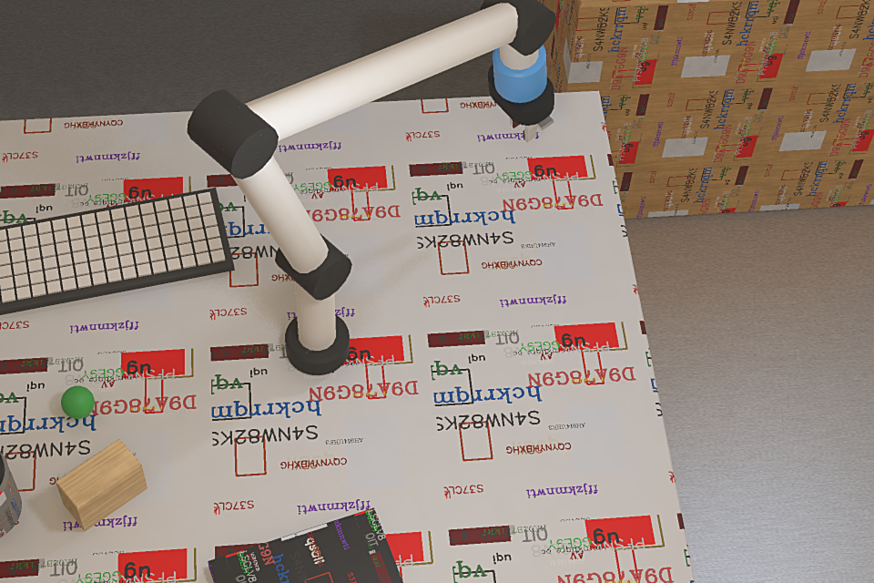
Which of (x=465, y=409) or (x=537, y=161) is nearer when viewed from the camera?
(x=465, y=409)

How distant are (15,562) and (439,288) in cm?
62.2

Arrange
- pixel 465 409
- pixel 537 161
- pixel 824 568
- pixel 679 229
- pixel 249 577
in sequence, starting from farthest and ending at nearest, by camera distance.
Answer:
1. pixel 679 229
2. pixel 824 568
3. pixel 537 161
4. pixel 465 409
5. pixel 249 577

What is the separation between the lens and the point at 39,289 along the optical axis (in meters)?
2.062

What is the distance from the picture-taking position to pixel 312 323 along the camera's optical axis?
1955 millimetres

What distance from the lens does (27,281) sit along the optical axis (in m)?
2.069

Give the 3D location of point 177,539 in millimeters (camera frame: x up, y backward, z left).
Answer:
(-287, -1896, 301)

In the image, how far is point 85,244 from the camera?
210.7 cm

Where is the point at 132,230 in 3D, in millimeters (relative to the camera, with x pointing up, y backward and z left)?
(78, -2117, 394)

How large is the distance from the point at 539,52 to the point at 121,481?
0.697m

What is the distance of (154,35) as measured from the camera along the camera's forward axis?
3592 millimetres

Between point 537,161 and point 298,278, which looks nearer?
point 298,278

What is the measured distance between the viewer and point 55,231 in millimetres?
2116

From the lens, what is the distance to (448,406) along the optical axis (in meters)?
2.007

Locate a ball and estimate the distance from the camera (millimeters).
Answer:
(77, 402), 1951 millimeters

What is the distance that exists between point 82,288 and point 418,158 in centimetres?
48.2

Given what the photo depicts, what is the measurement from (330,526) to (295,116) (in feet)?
1.716

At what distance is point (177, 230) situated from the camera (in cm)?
212.1
